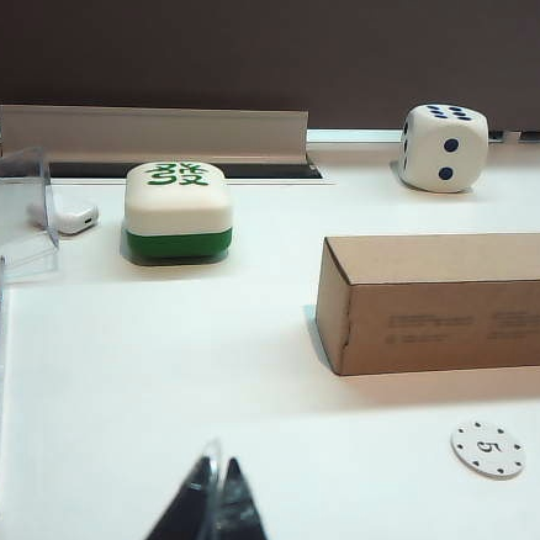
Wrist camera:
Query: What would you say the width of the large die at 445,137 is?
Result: Roughly 0.090 metres.
